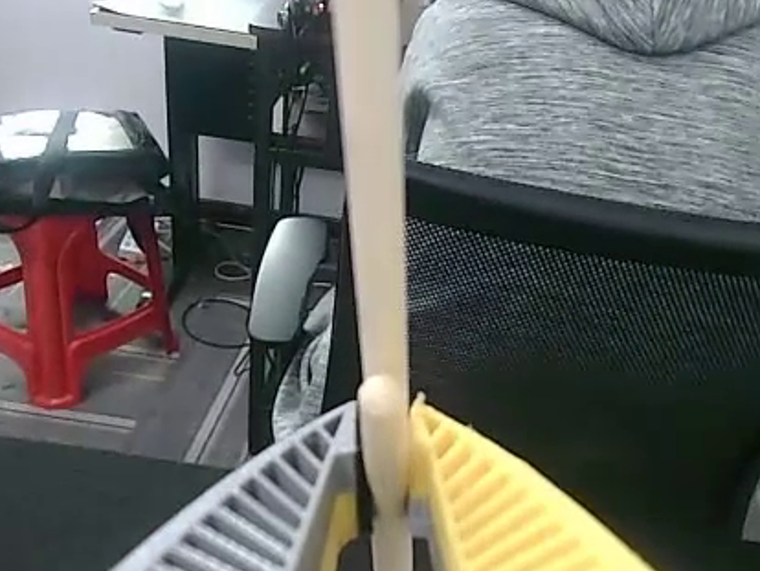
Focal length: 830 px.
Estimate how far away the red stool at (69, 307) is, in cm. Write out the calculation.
Physical span ≈ 35.7 cm
Opposite edges: (69, 217), (69, 406)
Span in pixels = 406 − 217 = 189 px
Distance from the camera = focal length × physical span ÷ span in pixels = 830 × 35.7 ÷ 189 = 156.8 cm
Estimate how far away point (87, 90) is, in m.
2.052
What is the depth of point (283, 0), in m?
1.736
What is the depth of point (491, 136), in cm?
71.3
